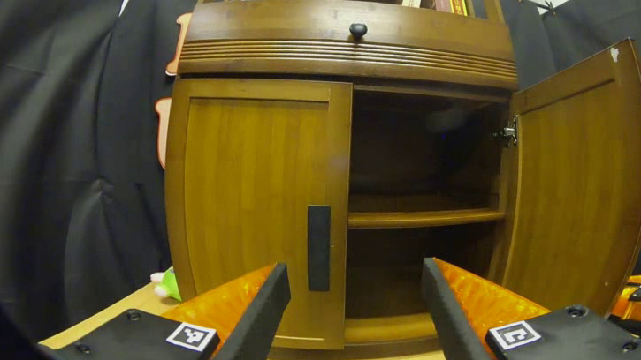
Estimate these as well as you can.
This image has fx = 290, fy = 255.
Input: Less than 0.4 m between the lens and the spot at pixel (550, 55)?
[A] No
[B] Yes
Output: [A] No
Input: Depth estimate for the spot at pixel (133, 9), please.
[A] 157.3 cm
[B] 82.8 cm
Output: [B] 82.8 cm
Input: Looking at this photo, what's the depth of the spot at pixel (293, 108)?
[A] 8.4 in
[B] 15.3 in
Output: [B] 15.3 in
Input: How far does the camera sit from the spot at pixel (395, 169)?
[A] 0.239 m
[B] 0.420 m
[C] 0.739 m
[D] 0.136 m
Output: [C] 0.739 m
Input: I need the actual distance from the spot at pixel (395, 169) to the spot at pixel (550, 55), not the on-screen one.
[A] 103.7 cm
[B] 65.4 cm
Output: [A] 103.7 cm
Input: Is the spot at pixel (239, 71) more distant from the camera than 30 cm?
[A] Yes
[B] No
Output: [A] Yes
